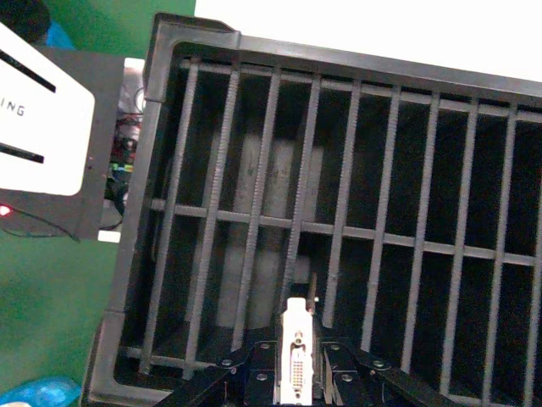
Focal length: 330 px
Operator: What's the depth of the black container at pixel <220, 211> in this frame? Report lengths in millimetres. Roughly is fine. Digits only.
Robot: 309
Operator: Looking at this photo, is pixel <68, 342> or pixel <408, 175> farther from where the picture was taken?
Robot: pixel <68, 342>
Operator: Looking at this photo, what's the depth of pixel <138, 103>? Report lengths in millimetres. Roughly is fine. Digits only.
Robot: 1047
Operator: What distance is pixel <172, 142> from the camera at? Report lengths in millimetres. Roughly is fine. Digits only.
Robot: 343
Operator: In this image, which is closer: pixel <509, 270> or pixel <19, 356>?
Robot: pixel <509, 270>
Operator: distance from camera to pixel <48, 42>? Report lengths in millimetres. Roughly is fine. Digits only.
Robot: 1108
